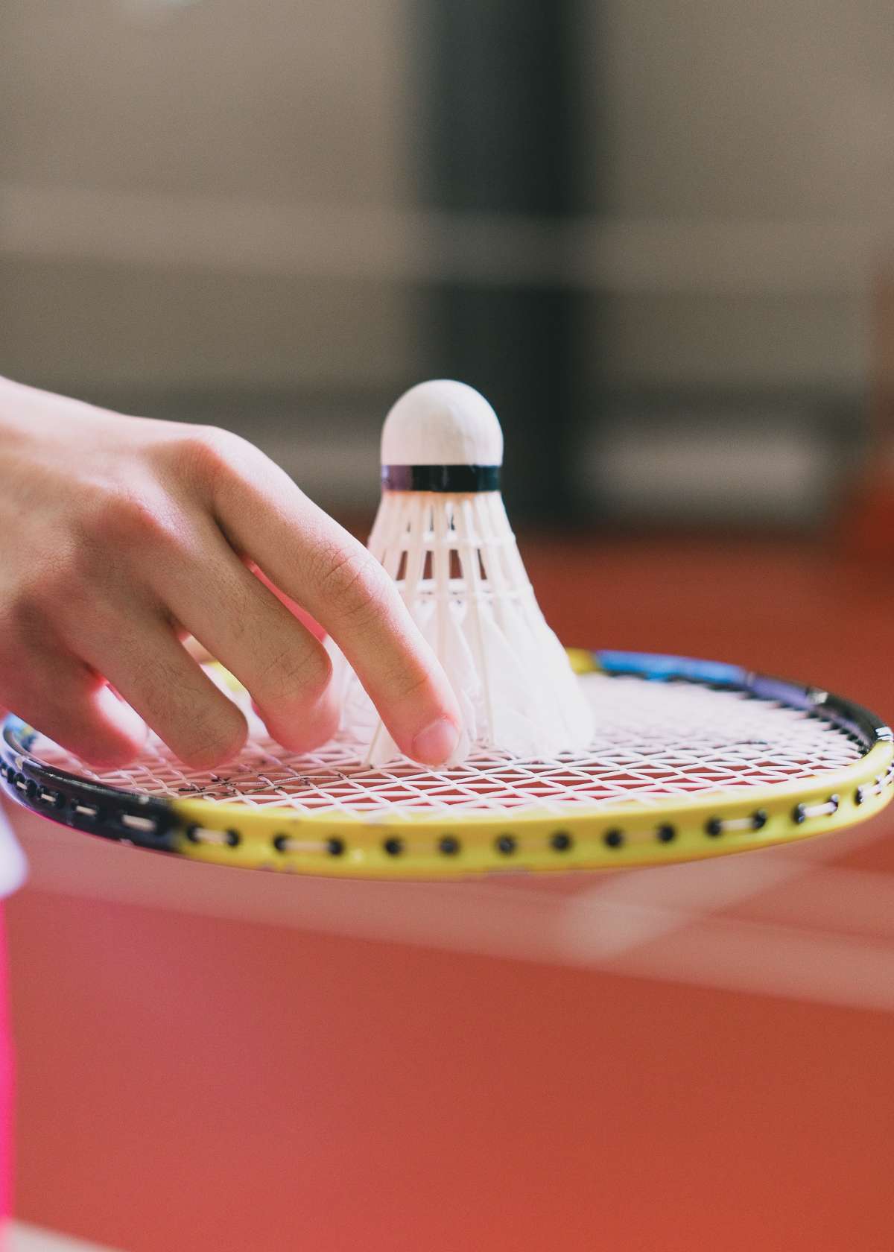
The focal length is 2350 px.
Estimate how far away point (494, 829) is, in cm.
42.3
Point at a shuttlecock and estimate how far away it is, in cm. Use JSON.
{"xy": [465, 583], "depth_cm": 53.9}
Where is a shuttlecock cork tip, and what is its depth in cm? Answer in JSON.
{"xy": [442, 427], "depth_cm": 51.1}
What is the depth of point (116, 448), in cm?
47.4
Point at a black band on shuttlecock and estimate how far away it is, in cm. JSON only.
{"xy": [441, 478], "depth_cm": 51.8}
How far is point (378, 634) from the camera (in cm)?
45.6
